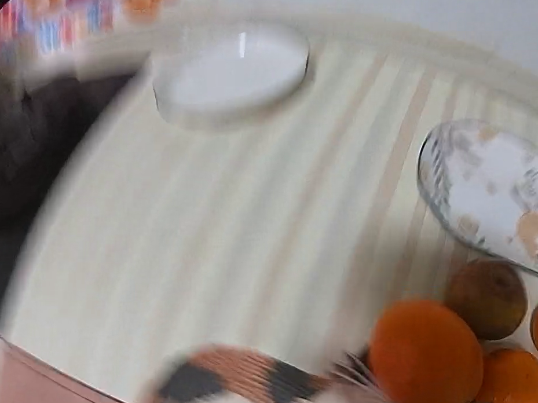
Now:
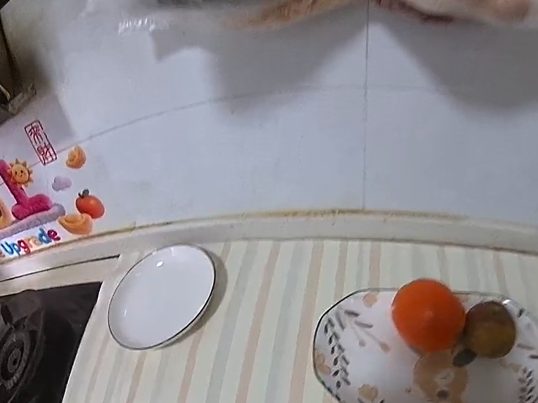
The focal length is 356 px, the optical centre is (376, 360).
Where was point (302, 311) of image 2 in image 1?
[403, 122]
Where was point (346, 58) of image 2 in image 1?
out of view
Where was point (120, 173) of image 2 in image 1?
out of view
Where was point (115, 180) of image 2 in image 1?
out of view
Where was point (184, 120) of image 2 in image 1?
out of view
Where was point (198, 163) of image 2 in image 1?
out of view
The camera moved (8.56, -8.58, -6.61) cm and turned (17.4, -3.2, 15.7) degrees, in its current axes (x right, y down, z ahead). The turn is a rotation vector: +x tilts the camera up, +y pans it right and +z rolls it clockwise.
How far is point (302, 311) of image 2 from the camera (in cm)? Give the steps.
Same point in image 1: (403, 122)
Lens distortion: too large to triangulate
Depth ~ 43.8 cm
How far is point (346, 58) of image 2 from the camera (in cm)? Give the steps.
Same point in image 1: out of view, so can't triangulate
Depth ~ 25.9 cm
